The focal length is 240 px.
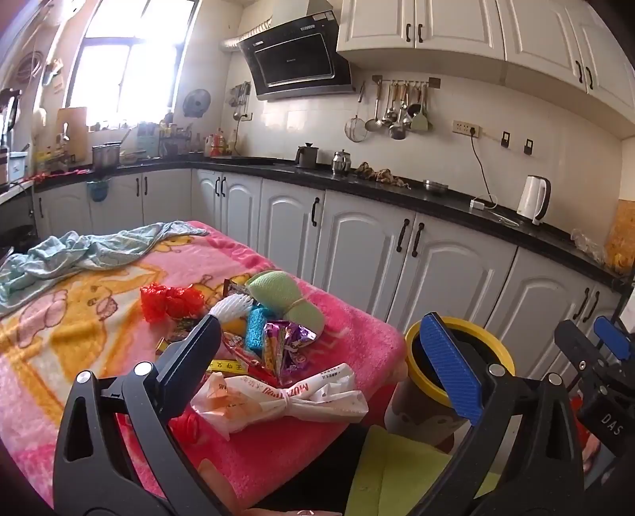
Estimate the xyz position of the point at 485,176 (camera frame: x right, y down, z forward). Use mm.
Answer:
(897, -405, 1038)

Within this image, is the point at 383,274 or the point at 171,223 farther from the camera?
the point at 383,274

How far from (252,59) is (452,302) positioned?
2.092 metres

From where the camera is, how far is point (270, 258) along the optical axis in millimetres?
1318

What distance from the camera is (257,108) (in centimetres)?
185.1

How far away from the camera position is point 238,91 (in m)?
1.928

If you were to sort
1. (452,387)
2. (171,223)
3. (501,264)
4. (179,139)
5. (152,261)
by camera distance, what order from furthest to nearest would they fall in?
(179,139), (171,223), (501,264), (152,261), (452,387)

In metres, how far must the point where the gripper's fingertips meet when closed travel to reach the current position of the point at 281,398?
0.146

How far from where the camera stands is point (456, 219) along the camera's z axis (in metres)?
0.715

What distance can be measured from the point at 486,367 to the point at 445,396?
0.345m

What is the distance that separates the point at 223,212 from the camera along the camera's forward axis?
148.9 cm

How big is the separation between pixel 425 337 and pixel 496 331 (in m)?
0.896

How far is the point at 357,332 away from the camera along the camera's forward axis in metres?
0.389

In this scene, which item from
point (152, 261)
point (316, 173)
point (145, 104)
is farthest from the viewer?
point (145, 104)

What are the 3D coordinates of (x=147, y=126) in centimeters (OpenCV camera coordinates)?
(-149.4, -110.6, 154.3)

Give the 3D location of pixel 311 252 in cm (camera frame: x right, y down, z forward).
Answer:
(-2.8, -0.2, 113.4)

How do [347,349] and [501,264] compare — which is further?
[501,264]

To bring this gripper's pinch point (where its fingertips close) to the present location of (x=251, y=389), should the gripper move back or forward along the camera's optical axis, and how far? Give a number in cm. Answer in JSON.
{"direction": "forward", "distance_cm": 7.5}

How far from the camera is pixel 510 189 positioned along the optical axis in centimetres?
96.2

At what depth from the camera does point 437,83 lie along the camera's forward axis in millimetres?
1036

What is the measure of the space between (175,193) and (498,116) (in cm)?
216.7

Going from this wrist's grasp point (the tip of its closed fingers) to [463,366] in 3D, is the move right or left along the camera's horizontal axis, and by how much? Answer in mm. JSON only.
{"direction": "right", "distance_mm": 53}

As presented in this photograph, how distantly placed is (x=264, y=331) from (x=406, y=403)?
1.160 ft

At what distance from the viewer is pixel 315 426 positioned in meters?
0.220

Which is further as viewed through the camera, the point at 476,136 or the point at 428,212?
the point at 476,136

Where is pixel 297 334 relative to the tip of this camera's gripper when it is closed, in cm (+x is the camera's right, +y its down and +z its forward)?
(-2.6, 7.4, 18.0)

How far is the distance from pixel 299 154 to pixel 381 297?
3.439 feet
